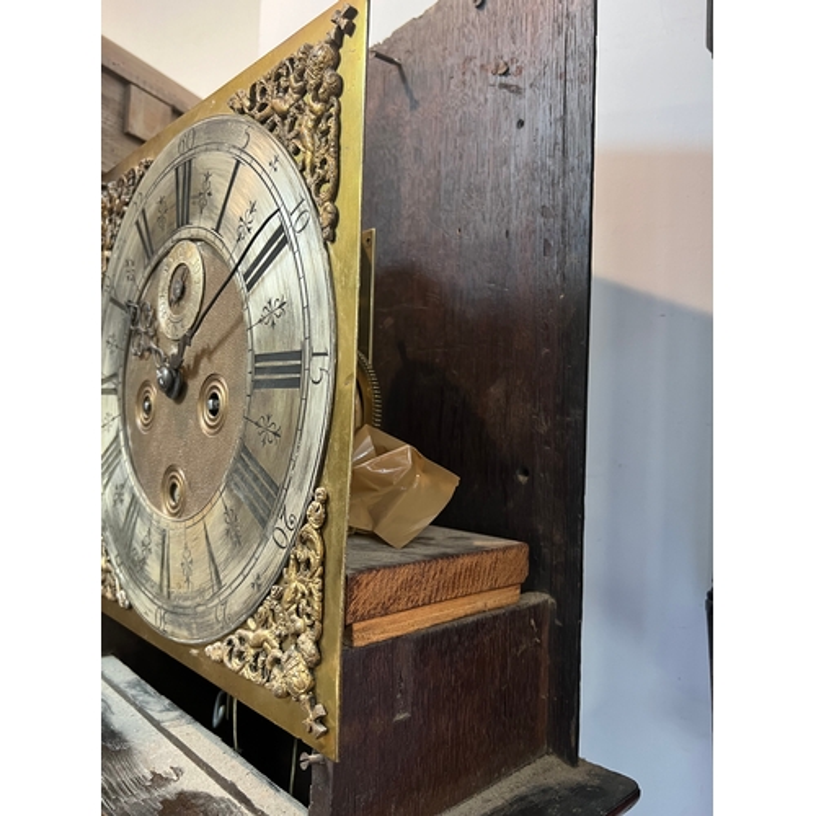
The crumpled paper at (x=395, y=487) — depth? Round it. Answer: 47 centimeters
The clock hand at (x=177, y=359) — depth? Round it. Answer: 51 centimeters
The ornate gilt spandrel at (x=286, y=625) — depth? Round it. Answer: 43 centimeters
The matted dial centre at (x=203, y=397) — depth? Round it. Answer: 50 centimeters
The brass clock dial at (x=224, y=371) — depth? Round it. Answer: 49 centimeters
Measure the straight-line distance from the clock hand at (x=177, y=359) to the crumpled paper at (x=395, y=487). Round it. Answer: 13 centimeters
